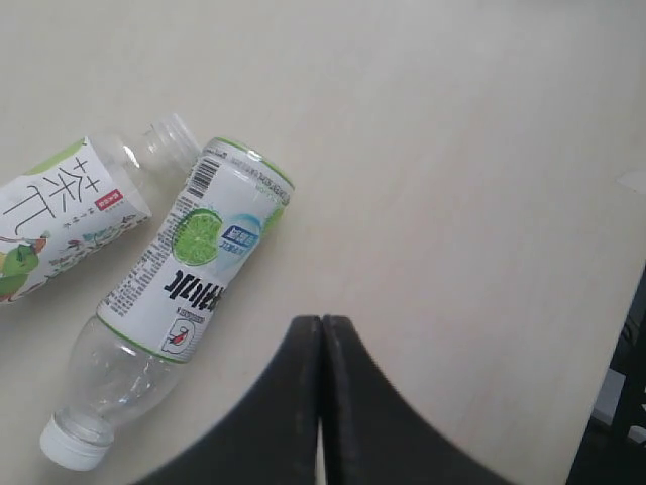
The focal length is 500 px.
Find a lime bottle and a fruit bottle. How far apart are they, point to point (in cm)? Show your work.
Lime bottle: pixel (203, 263), depth ≈ 31.0 cm
Fruit bottle: pixel (61, 212), depth ≈ 31.2 cm
Gap across the image ≈ 9.4 cm
Depth gap = 31.2 − 31.0 = 0.2 cm
Distance = √(gap across the image² + depth gap²) = √(9.4² + 0.2²) = 9.4 cm
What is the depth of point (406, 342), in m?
0.369
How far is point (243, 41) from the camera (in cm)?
39.8
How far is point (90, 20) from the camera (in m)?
0.396
